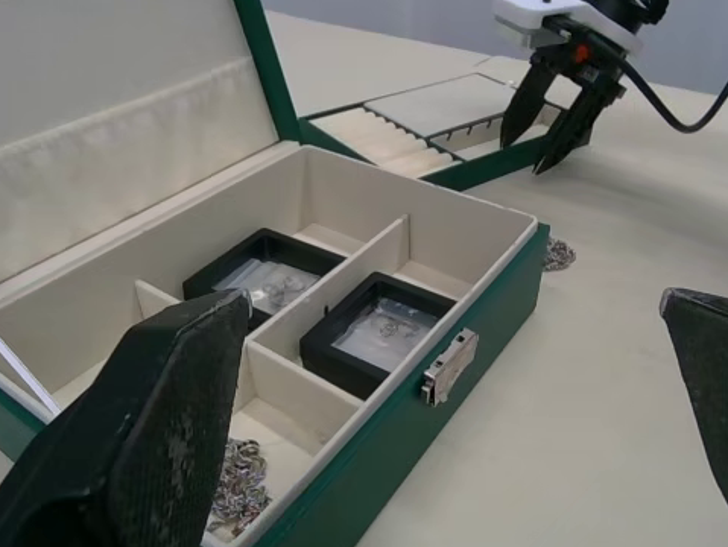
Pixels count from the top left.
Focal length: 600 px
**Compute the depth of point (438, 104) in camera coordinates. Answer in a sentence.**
It's about 56.4 cm away.

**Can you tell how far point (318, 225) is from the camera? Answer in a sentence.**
It's 39.3 cm away.

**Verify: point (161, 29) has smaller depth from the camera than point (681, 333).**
nope

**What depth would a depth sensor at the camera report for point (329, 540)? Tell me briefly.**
20.3 cm, roughly.

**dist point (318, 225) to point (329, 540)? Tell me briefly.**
Estimated: 22.5 cm.

